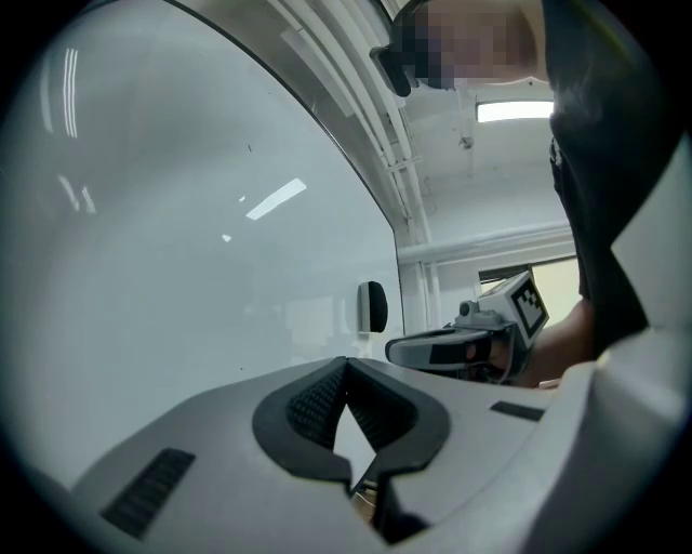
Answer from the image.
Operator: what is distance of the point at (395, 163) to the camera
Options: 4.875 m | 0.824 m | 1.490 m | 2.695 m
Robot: 1.490 m
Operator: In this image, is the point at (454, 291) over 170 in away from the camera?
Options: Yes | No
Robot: No
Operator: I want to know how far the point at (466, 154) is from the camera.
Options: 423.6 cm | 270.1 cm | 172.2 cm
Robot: 172.2 cm
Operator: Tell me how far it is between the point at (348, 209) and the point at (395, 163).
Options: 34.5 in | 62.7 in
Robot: 62.7 in
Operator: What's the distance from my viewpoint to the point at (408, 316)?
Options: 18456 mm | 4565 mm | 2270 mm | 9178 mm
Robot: 2270 mm
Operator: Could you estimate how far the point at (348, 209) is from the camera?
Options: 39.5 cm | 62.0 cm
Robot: 39.5 cm
